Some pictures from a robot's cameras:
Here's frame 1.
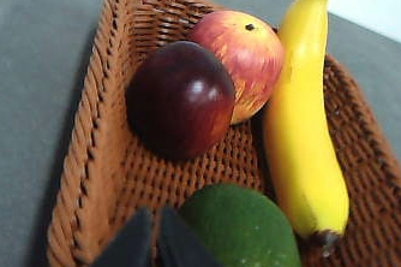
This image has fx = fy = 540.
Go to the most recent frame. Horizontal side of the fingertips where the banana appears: right
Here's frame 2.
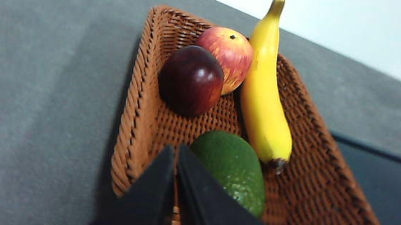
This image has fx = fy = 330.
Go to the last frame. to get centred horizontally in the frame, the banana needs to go left.
